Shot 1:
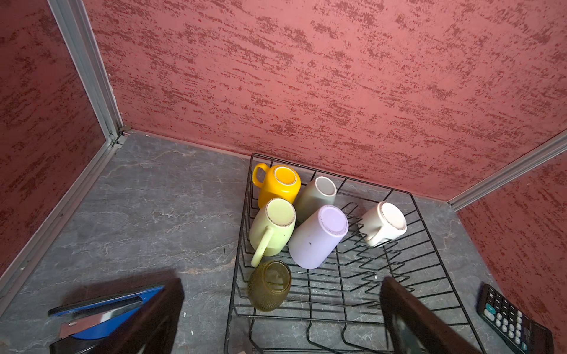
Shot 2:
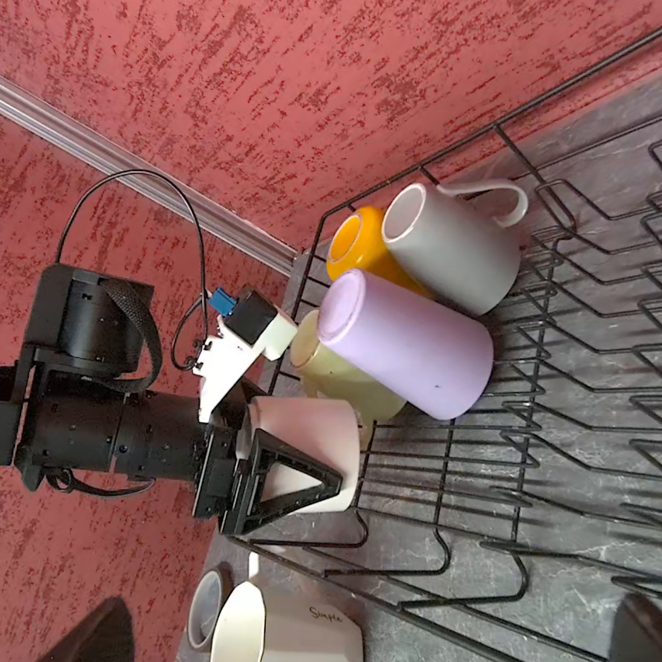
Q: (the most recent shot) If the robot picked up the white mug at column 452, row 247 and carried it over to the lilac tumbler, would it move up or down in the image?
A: down
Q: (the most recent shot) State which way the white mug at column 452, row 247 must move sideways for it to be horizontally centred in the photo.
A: left
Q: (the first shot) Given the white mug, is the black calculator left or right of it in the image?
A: right
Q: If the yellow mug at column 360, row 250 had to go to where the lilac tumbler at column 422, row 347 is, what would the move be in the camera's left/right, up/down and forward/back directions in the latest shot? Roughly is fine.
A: right by 5 cm, down by 8 cm, back by 9 cm
